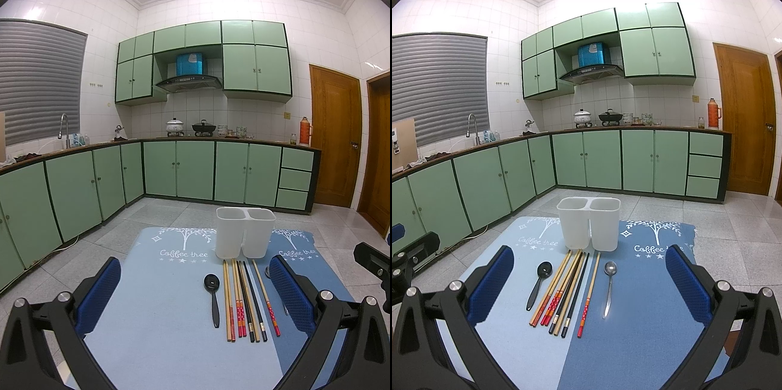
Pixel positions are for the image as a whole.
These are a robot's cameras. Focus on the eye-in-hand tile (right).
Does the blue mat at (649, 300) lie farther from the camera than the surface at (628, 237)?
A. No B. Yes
A

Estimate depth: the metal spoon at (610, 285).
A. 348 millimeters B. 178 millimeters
A

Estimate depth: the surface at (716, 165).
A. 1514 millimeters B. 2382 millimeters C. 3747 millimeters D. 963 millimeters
A

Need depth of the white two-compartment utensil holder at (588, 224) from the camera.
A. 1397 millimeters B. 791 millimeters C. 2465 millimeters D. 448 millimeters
D

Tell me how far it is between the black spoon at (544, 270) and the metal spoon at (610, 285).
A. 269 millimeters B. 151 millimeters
B

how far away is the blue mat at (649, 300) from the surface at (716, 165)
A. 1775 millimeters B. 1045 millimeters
A

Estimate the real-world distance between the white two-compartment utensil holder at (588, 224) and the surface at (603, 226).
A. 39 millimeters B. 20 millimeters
A

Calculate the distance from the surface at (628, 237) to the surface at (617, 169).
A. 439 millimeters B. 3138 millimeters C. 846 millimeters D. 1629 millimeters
D

